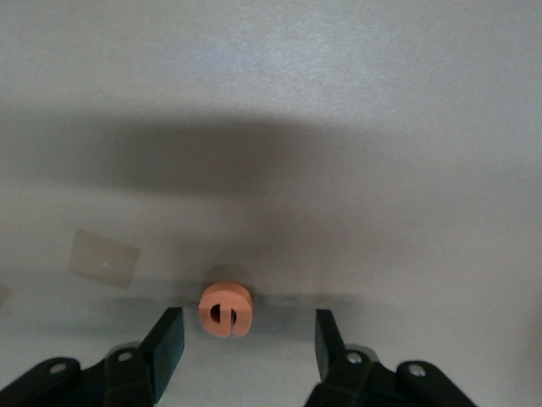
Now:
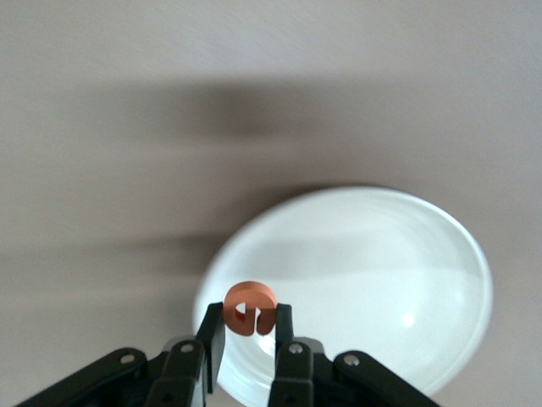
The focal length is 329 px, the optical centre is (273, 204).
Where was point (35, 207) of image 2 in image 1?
[465, 165]
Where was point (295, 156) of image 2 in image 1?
out of view
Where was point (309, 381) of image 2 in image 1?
on the gripper
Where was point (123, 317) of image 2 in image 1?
[482, 341]
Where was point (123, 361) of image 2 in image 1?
on the gripper
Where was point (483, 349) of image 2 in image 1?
out of view
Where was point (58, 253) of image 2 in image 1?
[454, 236]
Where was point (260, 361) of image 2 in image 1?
out of view
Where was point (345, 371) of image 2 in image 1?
on the gripper
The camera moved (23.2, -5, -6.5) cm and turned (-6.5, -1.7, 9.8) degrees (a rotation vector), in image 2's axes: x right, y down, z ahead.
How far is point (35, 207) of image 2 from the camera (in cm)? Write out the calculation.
In image 1: (465, 165)
Lens distortion: small
With the camera's turn undone = (465, 165) rotated by (6.5, 1.7, -9.8) degrees = (470, 91)
Parallax in x = 470 − 35 = 435 px
Pixels from centre = 470 − 273 = 197 px
Depth = (focal length × move right − pixels from centre × move ahead) ÷ parallax = (329 × 23.2 − 197 × (-6.5)) ÷ 435 = (7632.8 − (-1280.5)) ÷ 435 = 8913.3 ÷ 435 = 20.5 cm
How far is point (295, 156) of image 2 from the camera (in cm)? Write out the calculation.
In image 1: out of view, so can't triangulate
Depth by eye ≈ 19.9 cm
